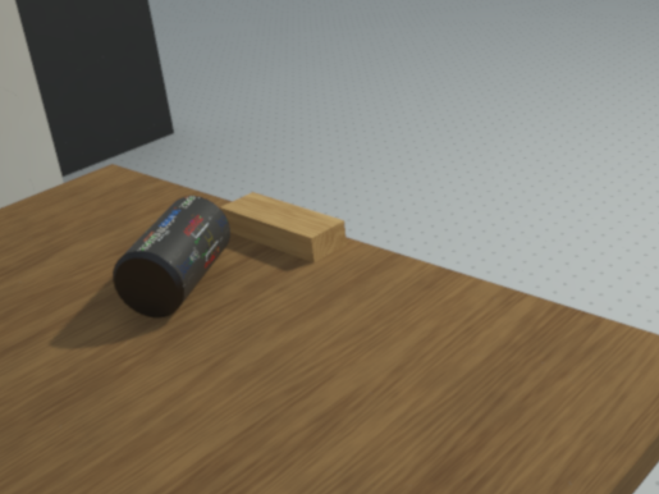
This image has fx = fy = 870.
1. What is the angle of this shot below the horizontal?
Roughly 27 deg.
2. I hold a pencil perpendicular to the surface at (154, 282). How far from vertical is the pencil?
Roughly 90 deg.
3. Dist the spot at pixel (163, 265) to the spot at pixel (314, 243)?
Roughly 6.0 inches.
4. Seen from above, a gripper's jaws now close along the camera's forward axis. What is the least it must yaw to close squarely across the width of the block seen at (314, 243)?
Roughly 44 deg.
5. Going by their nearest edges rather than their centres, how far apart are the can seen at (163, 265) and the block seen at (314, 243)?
Roughly 1.4 inches.
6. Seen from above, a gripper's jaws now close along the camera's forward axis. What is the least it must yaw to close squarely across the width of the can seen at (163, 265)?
Roughly 75 deg.
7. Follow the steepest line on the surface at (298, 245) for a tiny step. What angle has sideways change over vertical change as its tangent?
Roughly 0 deg.
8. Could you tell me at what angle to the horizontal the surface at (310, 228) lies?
Roughly 0 deg.
